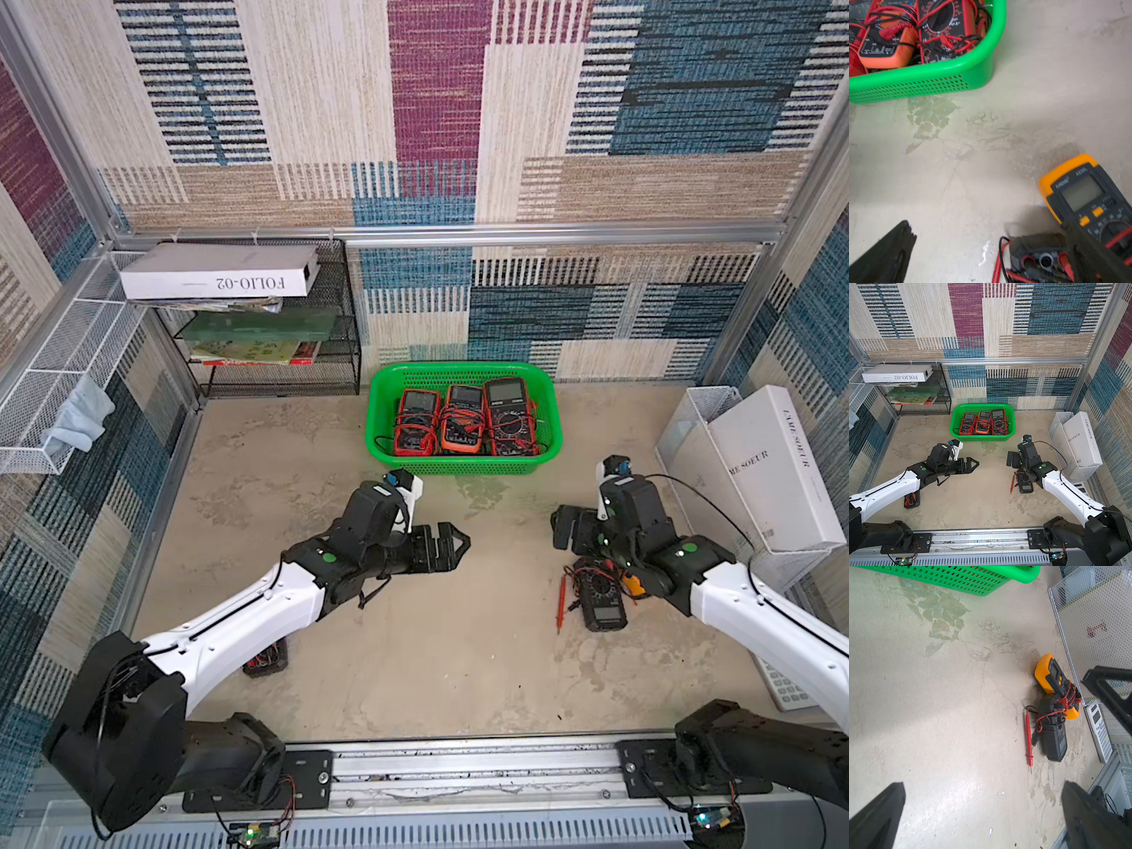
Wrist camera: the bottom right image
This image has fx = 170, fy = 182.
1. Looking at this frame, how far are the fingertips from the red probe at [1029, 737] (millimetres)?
Approximately 232 millimetres.
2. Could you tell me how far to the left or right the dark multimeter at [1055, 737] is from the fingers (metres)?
0.131 metres right.
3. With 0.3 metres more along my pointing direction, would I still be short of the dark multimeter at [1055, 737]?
Nope.
